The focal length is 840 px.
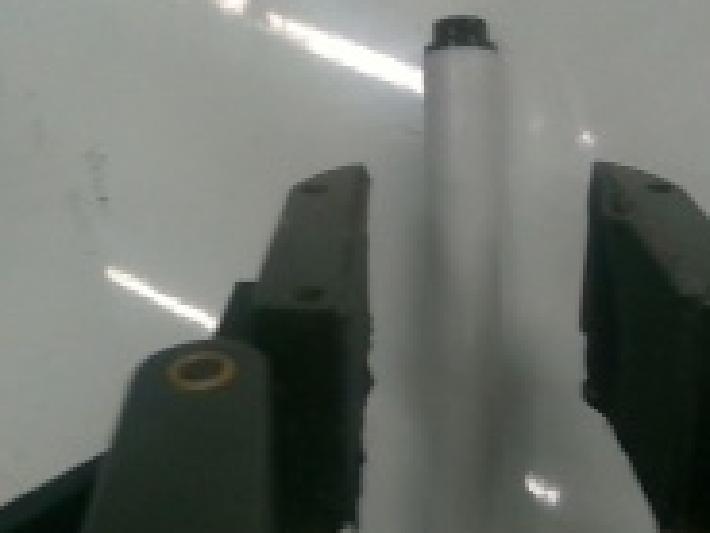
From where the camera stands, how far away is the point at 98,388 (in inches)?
5.44

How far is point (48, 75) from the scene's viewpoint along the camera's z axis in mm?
142

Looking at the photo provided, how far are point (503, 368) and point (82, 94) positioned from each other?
0.268ft

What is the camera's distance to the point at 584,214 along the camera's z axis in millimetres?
118

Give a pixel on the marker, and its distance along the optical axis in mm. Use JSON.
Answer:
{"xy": [464, 307], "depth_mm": 116}

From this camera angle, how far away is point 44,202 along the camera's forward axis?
0.14m

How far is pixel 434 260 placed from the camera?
0.12 metres

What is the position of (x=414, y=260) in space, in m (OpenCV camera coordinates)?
(0.009, -0.001, 0.124)

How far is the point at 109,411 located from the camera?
0.451 ft

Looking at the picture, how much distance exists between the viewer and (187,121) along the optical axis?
0.14m

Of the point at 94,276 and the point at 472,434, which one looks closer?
the point at 472,434

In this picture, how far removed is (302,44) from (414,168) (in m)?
0.03

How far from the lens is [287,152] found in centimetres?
13.0

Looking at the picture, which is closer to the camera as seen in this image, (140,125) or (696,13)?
(696,13)

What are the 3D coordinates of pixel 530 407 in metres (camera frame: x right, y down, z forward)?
(0.025, 0.020, 0.119)

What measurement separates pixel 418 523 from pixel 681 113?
0.07 m

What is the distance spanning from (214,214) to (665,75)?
0.07 meters
